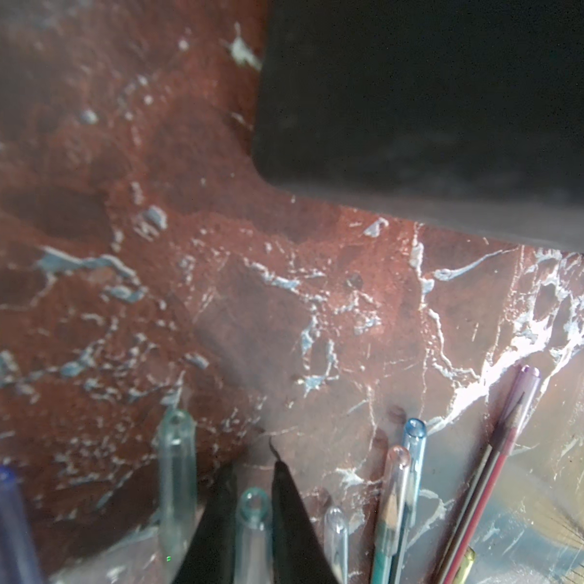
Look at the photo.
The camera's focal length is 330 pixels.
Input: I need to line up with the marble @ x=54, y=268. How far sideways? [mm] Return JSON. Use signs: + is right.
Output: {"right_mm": -38}
